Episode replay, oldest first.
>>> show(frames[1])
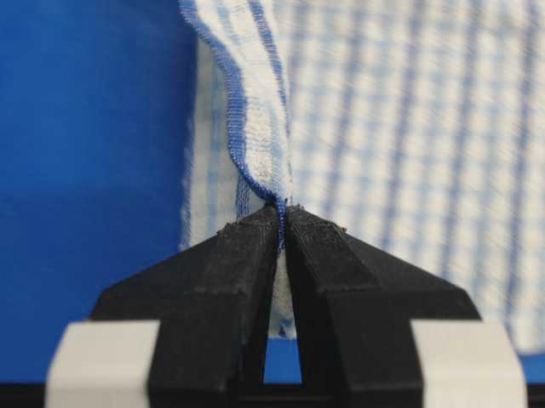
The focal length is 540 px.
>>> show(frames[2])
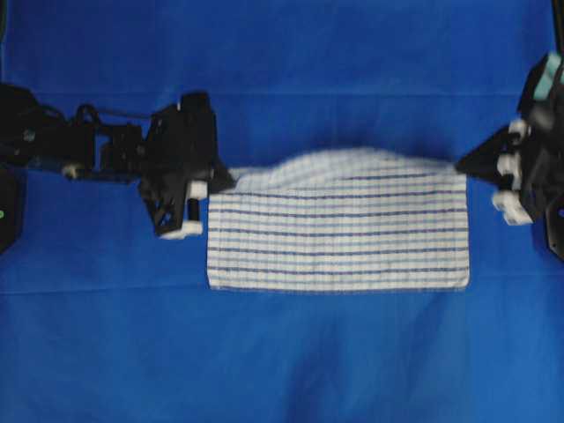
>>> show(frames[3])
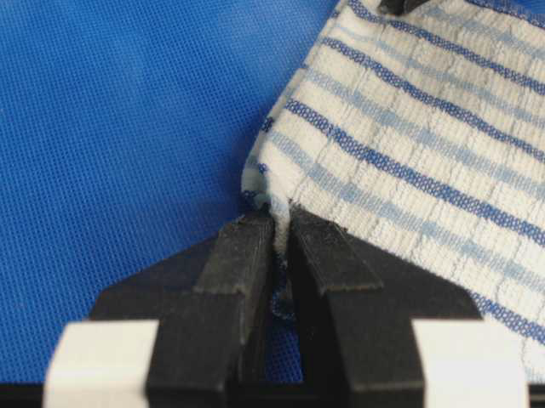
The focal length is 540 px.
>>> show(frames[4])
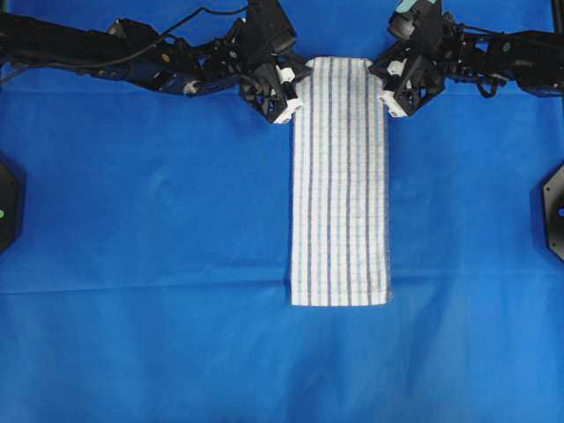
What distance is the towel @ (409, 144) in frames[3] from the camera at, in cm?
16.8 cm
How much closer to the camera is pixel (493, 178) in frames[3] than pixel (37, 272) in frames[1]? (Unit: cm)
6.8 cm
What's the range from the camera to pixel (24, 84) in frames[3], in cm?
17.3 cm
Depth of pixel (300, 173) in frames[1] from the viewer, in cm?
23.9 cm
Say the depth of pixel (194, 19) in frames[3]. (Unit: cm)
18.3 cm
